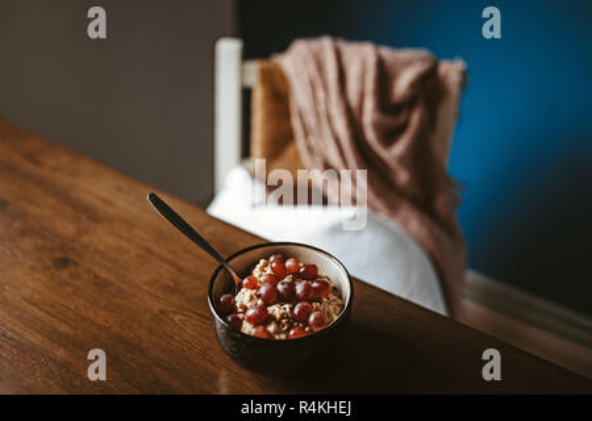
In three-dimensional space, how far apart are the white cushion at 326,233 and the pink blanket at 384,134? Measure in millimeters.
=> It's about 288 millimeters.
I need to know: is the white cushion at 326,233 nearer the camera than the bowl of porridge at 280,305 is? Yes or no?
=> No
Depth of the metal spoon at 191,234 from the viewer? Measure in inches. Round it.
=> Estimated at 35 inches.
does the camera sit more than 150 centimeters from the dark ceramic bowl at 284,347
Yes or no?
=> No
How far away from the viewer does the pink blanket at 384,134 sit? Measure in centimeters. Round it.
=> The depth is 160 centimeters.
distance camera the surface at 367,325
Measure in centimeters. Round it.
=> It's 91 centimeters away.
